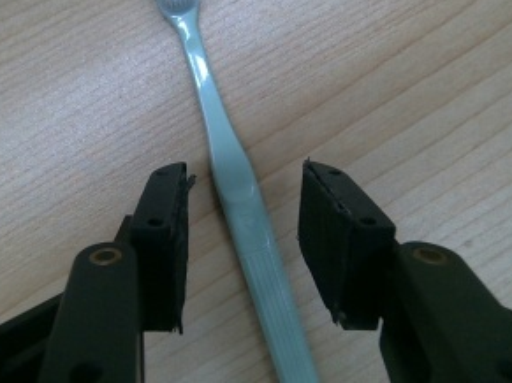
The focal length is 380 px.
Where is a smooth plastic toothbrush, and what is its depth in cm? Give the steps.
Pixel: (220, 146)
Opposite edges: (213, 178), (250, 166)
Apparent span = sqrt((250 - 213)^2 + (178 - 166)^2) = 39 px
Physical span: about 1.2 cm
Distance from the camera = focal length * physical span / apparent span = 380 * 1.2 / 39 = 11.7 cm
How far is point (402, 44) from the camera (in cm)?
11.8
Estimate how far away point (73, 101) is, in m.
0.12
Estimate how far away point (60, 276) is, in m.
0.13
